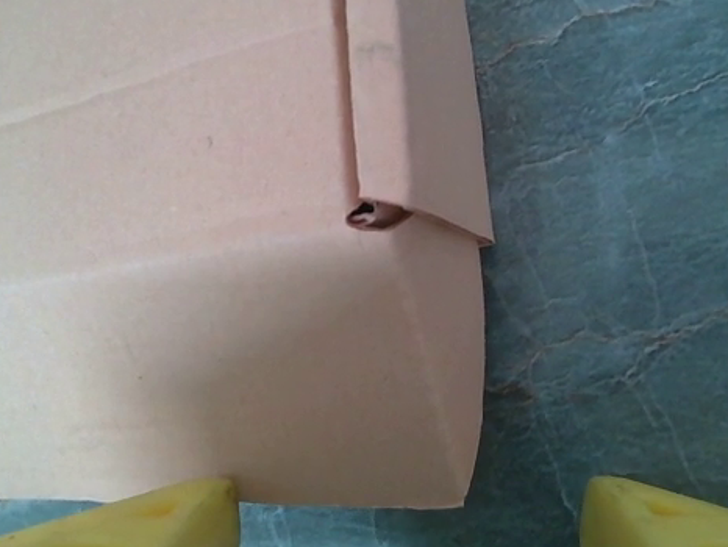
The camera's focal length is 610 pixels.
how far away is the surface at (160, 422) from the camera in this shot 9.5 centimeters
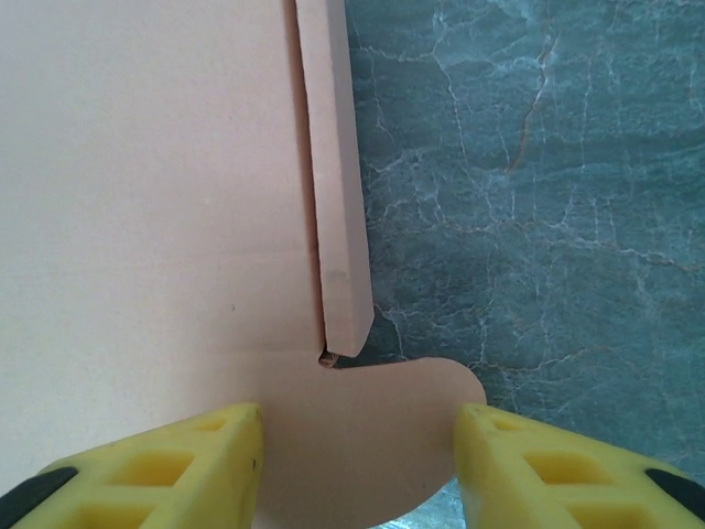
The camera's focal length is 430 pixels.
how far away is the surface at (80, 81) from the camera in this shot 11.1 centimeters
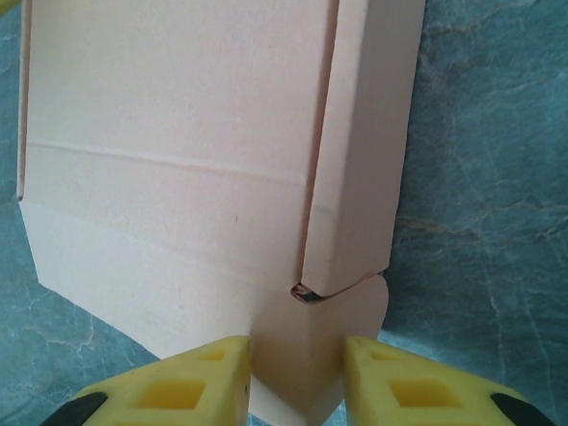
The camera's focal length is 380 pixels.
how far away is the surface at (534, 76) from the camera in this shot 8.8 centimeters
